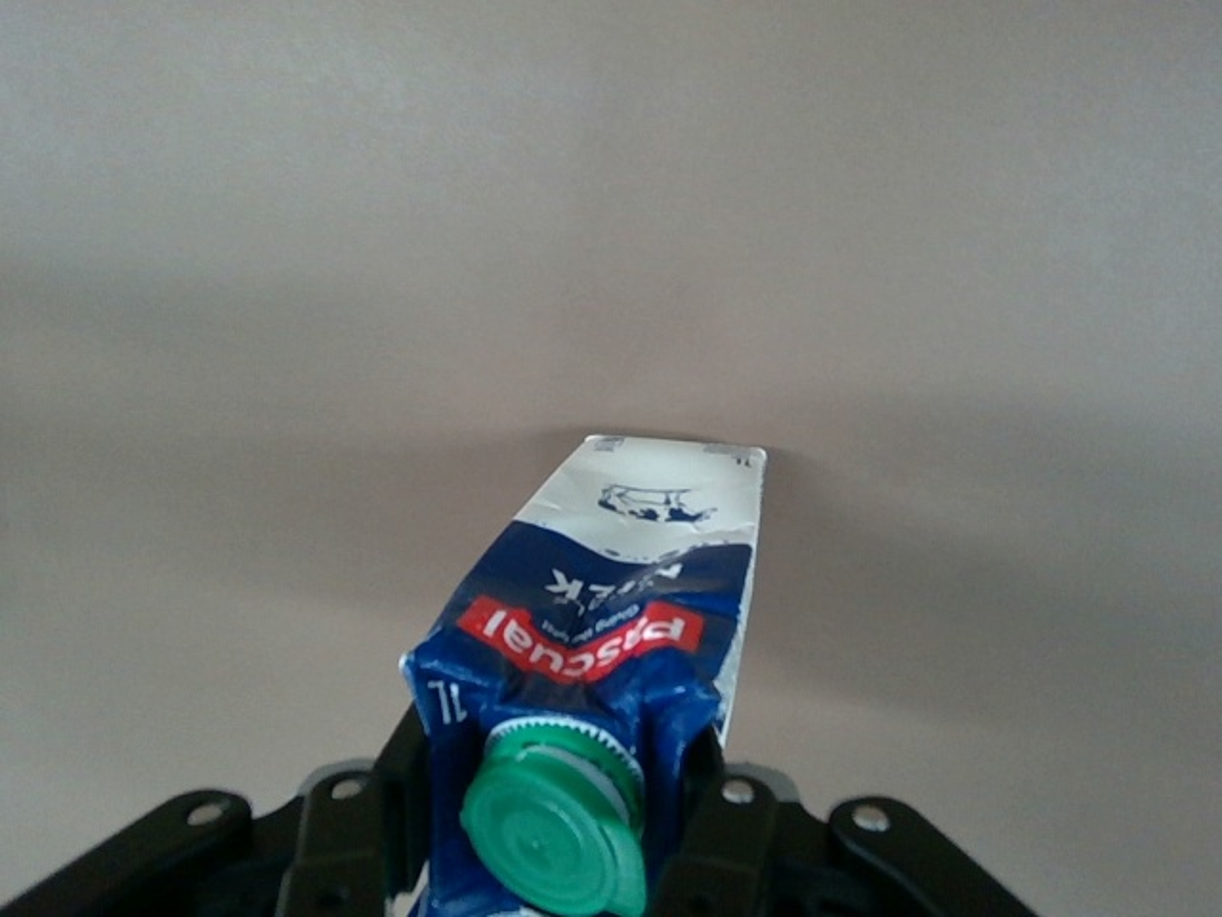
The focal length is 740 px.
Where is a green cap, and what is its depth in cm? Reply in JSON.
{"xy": [558, 788], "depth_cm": 12.1}
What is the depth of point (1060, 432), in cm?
30.8
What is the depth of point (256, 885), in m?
0.10
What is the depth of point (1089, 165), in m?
0.28
